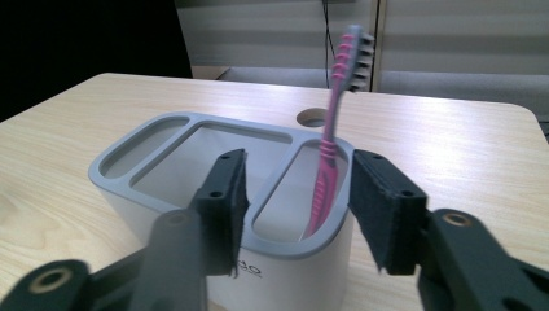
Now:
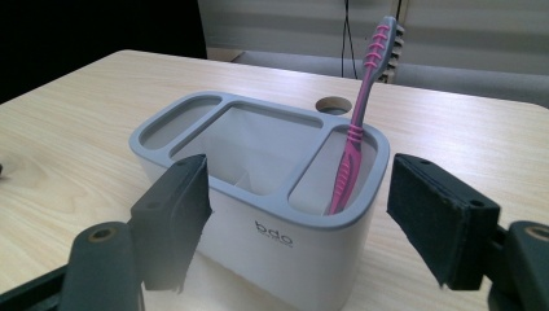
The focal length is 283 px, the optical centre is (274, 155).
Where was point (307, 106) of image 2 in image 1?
[286, 120]
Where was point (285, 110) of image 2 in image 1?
[255, 127]
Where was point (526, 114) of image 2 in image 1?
[505, 115]
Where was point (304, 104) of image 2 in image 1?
[285, 117]
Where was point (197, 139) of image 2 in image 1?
[163, 163]
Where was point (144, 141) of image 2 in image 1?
[107, 170]
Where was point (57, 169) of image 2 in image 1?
[29, 201]
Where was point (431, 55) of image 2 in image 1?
[412, 61]
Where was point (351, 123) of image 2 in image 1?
[323, 138]
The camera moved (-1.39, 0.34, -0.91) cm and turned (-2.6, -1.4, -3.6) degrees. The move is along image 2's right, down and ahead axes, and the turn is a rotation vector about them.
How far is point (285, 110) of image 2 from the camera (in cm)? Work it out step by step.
Same point in image 1: (255, 127)
Lens distortion: small
With the camera's turn undone = (255, 127) rotated by (2.6, 1.4, 3.6) degrees = (264, 113)
Parallax in x = 264 - 285 = -21 px
Pixels from centre = 264 - 274 = -10 px
Depth = (focal length × move right - pixels from centre × move ahead) / parallax = (283 × (-1.39) - (-10) × (-0.91)) / (-21) = (-393.37 - 9.1) / (-21) = -402.47 / (-21) = 19.2 cm
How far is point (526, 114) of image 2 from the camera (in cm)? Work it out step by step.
Same point in image 1: (505, 115)
Lens distortion: small
With the camera's turn undone = (505, 115) rotated by (2.6, 1.4, 3.6) degrees = (521, 116)
Parallax in x = 521 - 526 = -5 px, too small to triangulate
Depth by eye ≈ 33.5 cm
